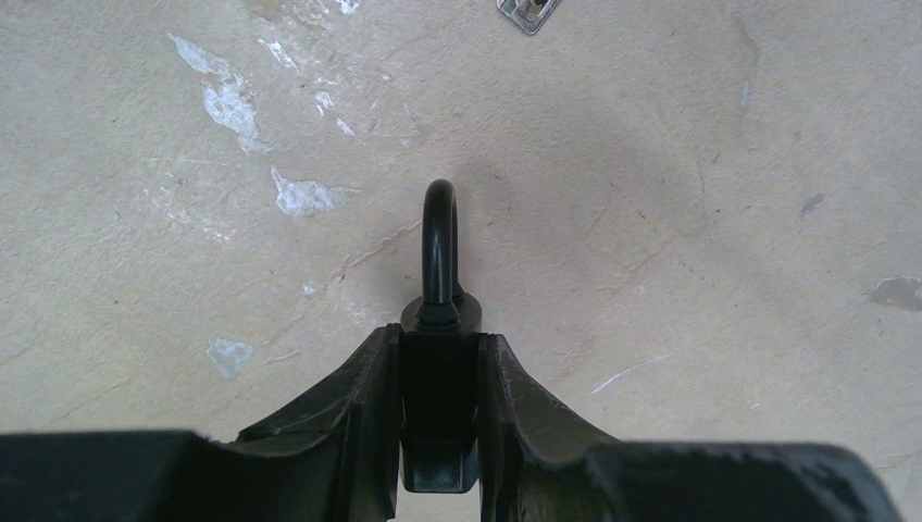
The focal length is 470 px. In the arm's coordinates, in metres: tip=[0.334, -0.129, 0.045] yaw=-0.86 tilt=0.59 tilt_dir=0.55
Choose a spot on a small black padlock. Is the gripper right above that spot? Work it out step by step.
Small black padlock: at (438, 271)
Going straight down, the gripper lands at: (444, 340)
Gap right in the image ≈ -0.002 m
Gap up in the image ≈ 0.025 m
Image right, in the arm's axes = (cos(yaw), sin(yaw)) = (cos(-0.86), sin(-0.86)) = (0.652, -0.758)
Image up, in the arm's axes = (-sin(yaw), cos(yaw)) = (0.758, 0.652)
Move = gap right × image right + gap up × image up = -0.002 × (0.652, -0.758) + 0.025 × (0.758, 0.652) = (0.018, 0.018) m
Target = tip + move = (0.334, -0.129) + (0.018, 0.018) = (0.352, -0.111) m
Distance to move = √(0.018² + 0.018²) = 0.025 m
Lined up (within 0.02 m)? 0.025 ≥ 0.02, so no
